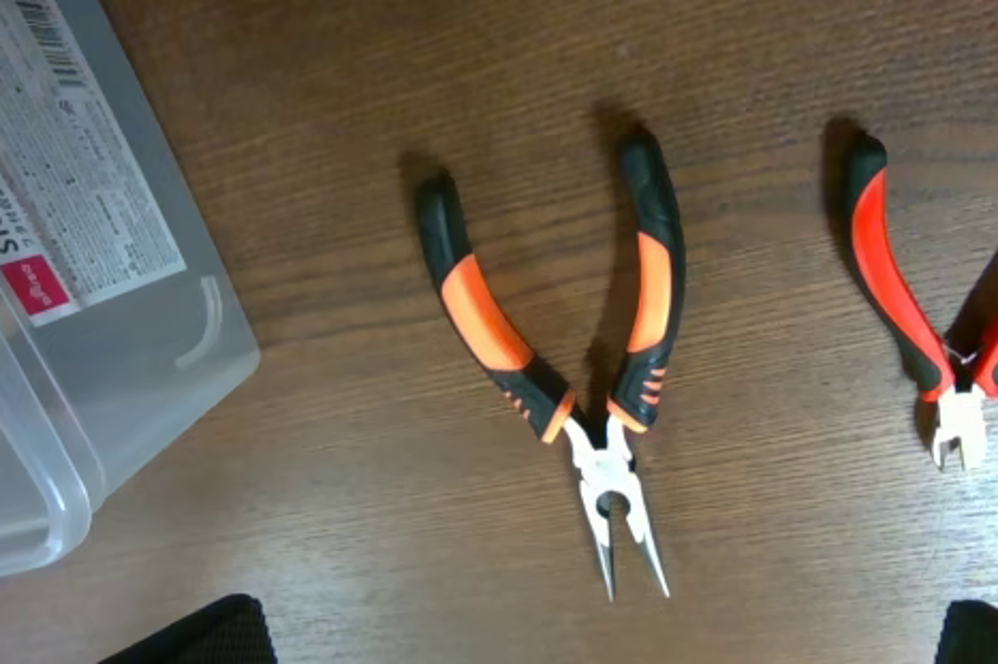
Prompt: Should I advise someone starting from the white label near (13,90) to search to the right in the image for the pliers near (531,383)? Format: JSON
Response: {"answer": "yes"}

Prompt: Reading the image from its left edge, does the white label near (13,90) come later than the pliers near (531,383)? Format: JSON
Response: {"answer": "no"}

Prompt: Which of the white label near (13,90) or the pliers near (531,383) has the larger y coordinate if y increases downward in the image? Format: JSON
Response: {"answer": "the pliers"}

